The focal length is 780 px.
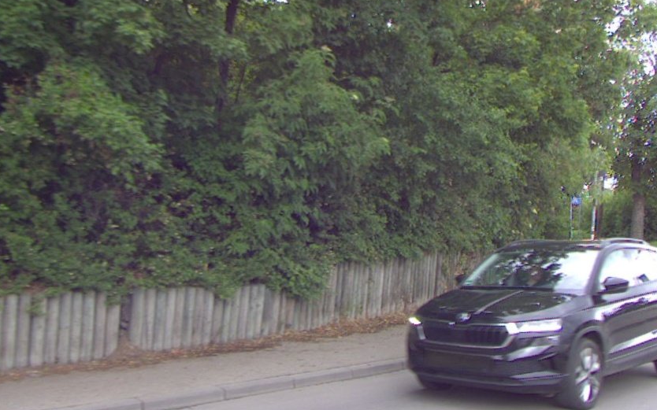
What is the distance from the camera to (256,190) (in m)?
10.8

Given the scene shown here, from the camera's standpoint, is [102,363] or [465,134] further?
[465,134]

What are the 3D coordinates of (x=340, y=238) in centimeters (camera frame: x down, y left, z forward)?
(53, -17, 1244)

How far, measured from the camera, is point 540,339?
7.79 metres

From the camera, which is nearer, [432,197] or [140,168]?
[140,168]

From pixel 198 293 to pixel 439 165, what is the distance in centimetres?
523

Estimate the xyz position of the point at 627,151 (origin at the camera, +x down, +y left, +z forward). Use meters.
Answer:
(-2.88, -16.92, 46.44)

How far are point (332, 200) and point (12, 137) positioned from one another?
220 inches

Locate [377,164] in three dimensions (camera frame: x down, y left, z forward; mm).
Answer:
(-630, -761, 12691)

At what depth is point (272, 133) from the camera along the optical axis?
974 cm

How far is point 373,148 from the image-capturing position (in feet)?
35.8

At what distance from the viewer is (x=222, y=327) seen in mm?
10455

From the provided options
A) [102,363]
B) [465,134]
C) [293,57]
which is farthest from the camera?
[465,134]

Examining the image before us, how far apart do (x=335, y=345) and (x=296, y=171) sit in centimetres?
234

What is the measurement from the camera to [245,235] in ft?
34.6

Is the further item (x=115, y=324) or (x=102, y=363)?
(x=115, y=324)

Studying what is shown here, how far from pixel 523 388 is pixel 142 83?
5.30 m

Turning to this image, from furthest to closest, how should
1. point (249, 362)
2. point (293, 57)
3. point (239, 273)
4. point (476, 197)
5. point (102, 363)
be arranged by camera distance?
1. point (476, 197)
2. point (239, 273)
3. point (293, 57)
4. point (249, 362)
5. point (102, 363)

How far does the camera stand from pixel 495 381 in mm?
8695

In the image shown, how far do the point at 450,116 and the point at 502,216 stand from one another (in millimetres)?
6178

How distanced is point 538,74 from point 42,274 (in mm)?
9533

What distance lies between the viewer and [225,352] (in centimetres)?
950

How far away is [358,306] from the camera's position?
1331 cm
